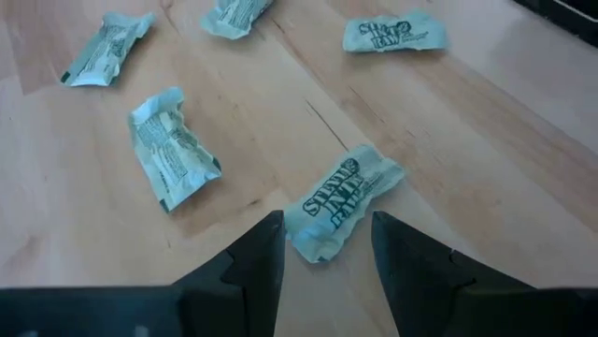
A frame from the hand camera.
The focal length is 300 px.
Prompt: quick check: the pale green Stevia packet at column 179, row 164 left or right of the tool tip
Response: Left.

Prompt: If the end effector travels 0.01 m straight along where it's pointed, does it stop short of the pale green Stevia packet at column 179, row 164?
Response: Yep.

